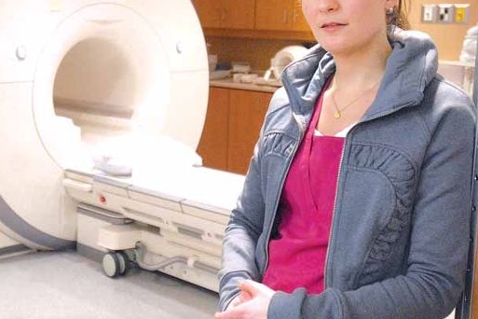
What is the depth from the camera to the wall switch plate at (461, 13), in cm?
458.2
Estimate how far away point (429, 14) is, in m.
4.75
